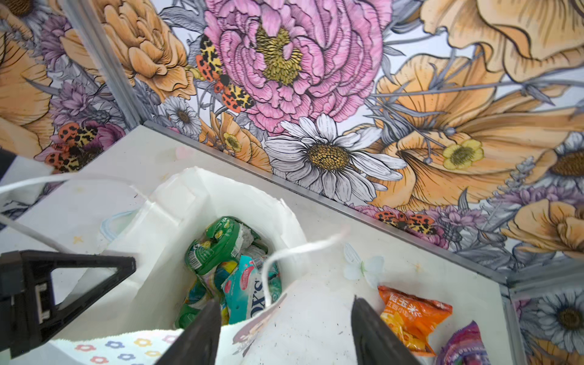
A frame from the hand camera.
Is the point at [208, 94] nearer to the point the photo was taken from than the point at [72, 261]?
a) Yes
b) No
b
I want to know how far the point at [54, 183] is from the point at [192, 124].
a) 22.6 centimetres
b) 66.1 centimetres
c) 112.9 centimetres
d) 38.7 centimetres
d
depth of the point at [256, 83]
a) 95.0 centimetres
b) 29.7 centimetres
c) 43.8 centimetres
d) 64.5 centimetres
c
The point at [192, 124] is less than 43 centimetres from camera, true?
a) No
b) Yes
a
